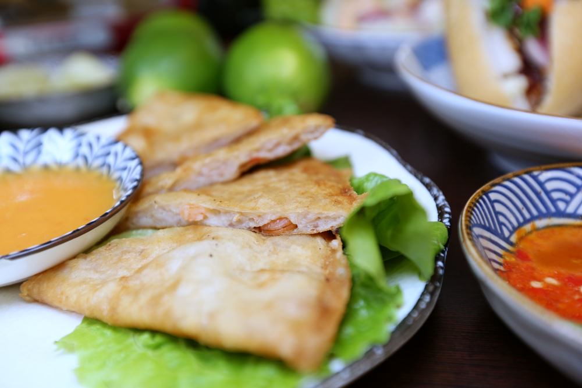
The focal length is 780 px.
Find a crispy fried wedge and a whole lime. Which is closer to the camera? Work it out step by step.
Crispy fried wedge: at (211, 289), depth ≈ 21.5 cm
Whole lime: at (276, 69), depth ≈ 40.0 cm
Comparison: 21.5 < 40.0
Answer: crispy fried wedge
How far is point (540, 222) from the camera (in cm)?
25.6
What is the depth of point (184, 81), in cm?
42.2
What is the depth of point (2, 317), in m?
0.239
